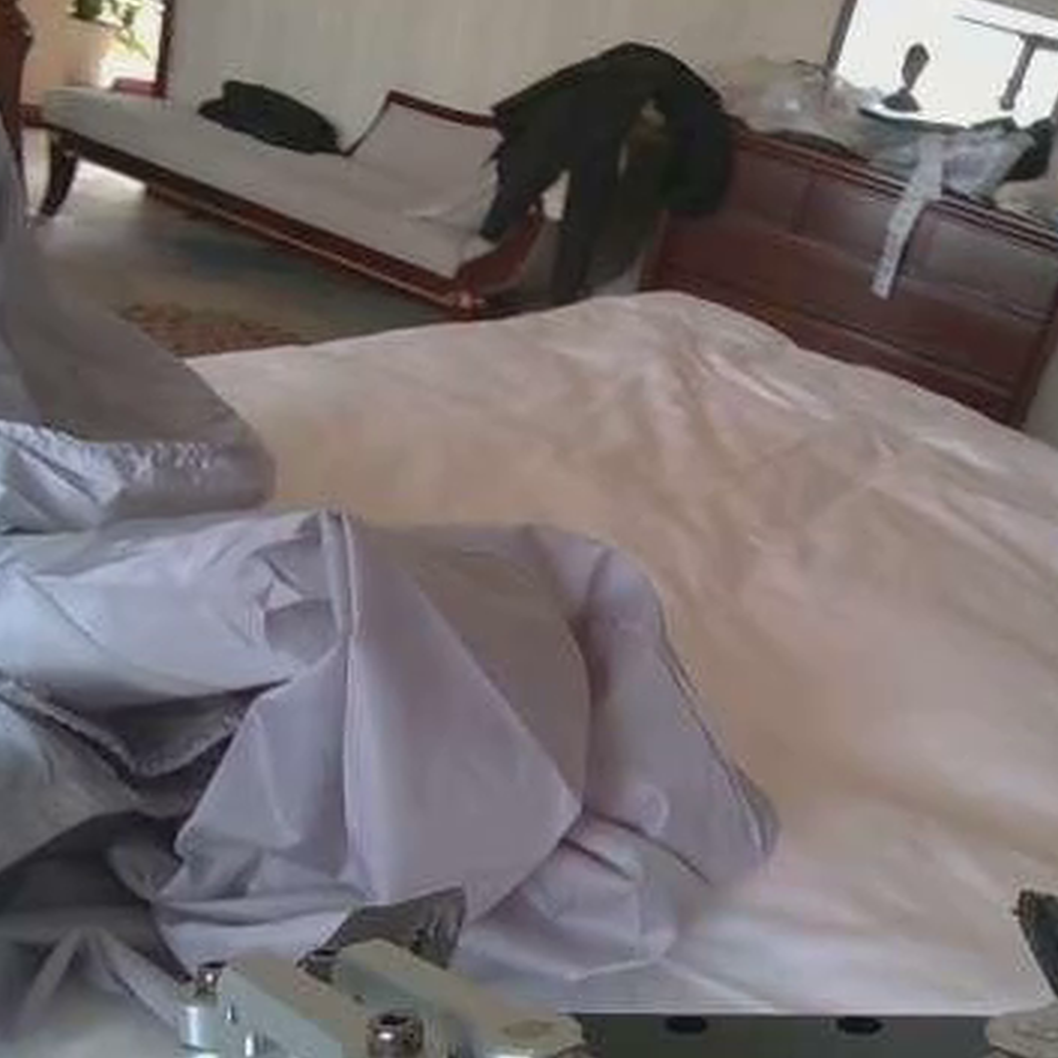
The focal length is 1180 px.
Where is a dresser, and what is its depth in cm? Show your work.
Pixel: (972, 319)
Edges: (722, 209), (1055, 336)
Span in the image = sqrt((1055 - 722)**2 + (336 - 209)**2) = 356 px
Physical span ~ 97.4 cm
Depth = focal length * physical span / span in the image = 1180 * 97.4 / 356 = 322.8 cm
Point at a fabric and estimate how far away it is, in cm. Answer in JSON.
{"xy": [564, 127], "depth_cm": 298.9}
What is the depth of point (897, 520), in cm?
112.8
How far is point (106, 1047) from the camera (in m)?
0.376
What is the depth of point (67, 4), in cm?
501.0
